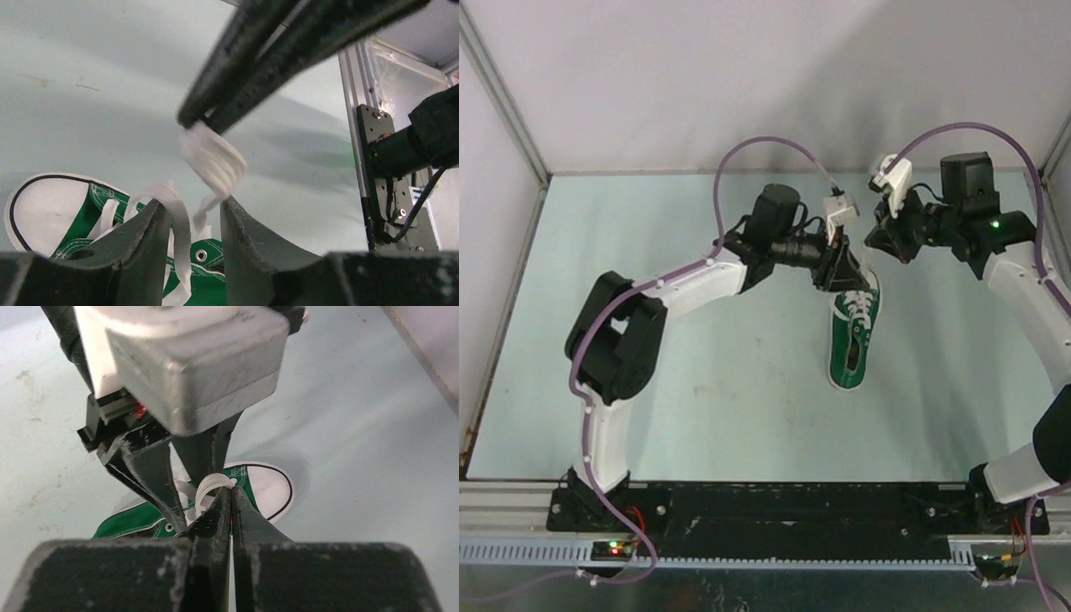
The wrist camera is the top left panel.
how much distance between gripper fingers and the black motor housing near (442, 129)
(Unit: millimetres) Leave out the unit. 352
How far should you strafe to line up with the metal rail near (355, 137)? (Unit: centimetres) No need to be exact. 26 to the right
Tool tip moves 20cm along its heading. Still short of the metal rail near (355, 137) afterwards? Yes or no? Yes
